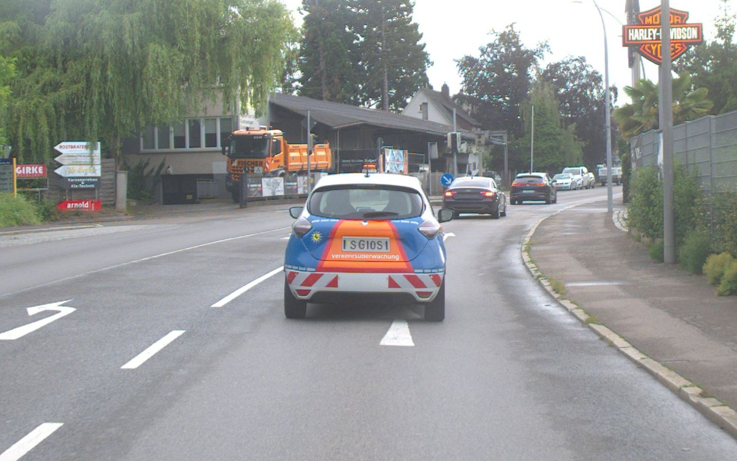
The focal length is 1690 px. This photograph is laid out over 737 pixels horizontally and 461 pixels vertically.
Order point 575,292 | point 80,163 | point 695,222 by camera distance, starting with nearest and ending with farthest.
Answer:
point 575,292, point 695,222, point 80,163

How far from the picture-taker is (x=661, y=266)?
2556cm

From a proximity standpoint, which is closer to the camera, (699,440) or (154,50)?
(699,440)

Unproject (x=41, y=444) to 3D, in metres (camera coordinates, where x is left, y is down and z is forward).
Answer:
(1.82, 1.18, 9.37)

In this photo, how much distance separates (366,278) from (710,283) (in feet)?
20.5

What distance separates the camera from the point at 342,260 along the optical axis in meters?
16.9

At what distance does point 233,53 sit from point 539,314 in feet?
180

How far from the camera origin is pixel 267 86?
7570 cm

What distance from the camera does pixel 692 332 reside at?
15451mm

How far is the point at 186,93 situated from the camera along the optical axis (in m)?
68.5

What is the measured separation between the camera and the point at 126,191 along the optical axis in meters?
68.8

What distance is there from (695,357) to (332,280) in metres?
4.35

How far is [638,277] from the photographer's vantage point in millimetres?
23390

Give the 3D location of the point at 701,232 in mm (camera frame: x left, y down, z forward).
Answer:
(-5156, 38, 26173)

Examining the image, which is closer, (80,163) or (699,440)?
(699,440)

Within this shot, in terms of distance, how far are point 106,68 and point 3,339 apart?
178ft

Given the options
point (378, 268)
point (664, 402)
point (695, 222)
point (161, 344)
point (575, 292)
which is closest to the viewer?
point (664, 402)

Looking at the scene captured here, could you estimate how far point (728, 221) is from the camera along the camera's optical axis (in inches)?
914

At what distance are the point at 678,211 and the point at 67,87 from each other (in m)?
44.7

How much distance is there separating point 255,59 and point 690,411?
6233 cm

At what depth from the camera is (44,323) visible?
1670 cm

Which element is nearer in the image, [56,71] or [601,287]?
[601,287]

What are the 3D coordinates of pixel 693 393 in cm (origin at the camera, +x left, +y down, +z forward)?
(-225, 112, 1174)
